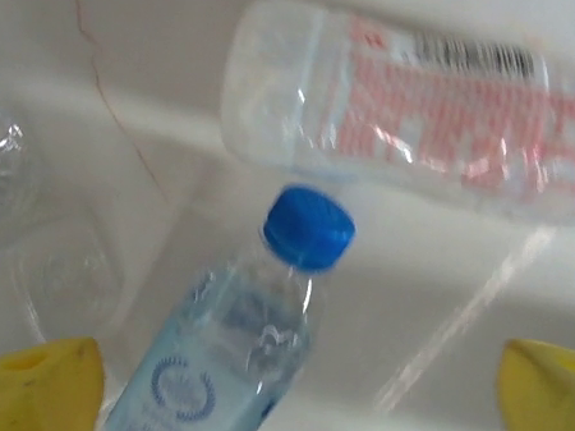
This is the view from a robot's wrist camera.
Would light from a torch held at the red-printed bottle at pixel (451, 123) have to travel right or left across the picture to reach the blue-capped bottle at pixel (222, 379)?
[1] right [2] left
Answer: [2] left
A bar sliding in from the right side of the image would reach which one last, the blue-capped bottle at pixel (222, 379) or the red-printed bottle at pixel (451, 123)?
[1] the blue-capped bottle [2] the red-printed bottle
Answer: [1] the blue-capped bottle
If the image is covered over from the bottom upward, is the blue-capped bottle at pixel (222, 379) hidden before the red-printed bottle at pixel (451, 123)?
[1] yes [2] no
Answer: [1] yes
